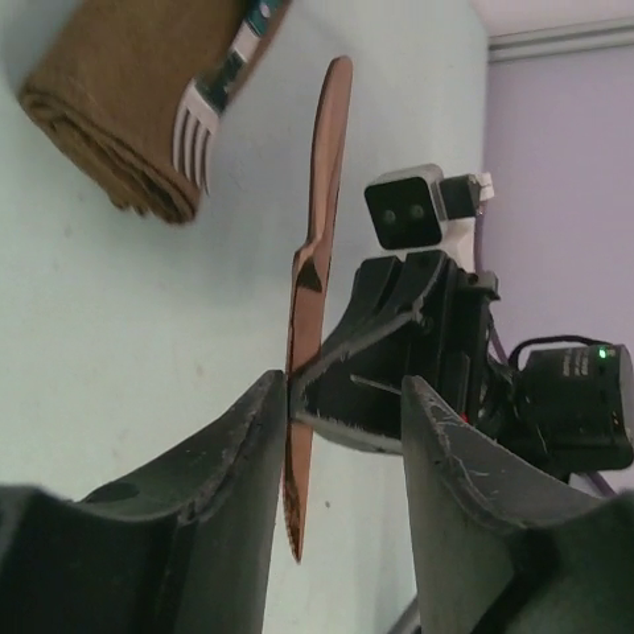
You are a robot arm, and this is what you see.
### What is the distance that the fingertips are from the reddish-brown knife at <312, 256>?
3.6 inches away.

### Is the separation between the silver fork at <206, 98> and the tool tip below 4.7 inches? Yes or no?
No.

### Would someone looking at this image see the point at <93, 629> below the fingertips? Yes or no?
Yes.

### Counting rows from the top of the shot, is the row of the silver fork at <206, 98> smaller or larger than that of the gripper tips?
The row number is smaller for the silver fork at <206, 98>.

